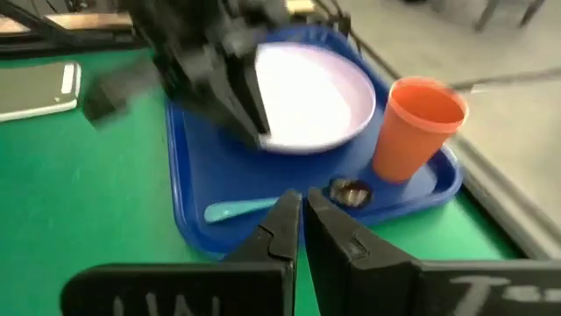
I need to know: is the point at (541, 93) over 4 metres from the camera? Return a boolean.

false

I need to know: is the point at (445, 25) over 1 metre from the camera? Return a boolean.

true

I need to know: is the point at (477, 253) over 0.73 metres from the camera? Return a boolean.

false

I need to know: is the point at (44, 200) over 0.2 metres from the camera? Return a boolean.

true

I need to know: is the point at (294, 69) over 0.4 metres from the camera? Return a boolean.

true

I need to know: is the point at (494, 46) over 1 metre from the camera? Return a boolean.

true

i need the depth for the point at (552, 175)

1.56 metres

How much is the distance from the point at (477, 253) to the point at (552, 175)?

1.81 metres

